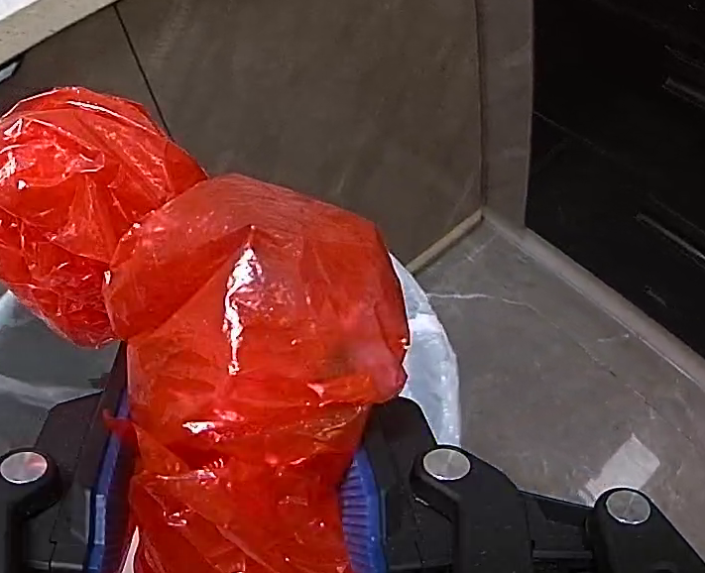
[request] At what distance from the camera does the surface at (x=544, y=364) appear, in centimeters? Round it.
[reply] 104
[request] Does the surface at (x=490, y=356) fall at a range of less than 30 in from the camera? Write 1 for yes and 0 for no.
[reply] 0
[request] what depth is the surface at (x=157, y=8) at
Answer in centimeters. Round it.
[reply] 54
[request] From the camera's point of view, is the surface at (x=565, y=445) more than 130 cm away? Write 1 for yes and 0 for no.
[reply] 0
